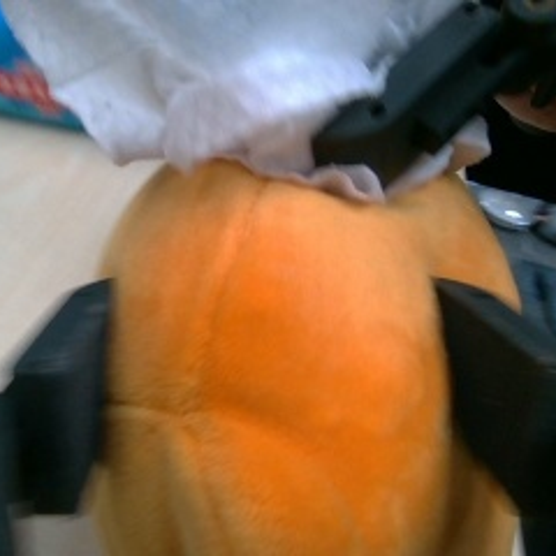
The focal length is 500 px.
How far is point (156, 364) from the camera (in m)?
0.077
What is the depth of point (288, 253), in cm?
7.7
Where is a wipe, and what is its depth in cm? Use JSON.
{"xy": [195, 79], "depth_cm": 8.8}
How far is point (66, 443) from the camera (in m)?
0.068
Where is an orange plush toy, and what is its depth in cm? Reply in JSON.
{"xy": [283, 448], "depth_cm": 7.0}
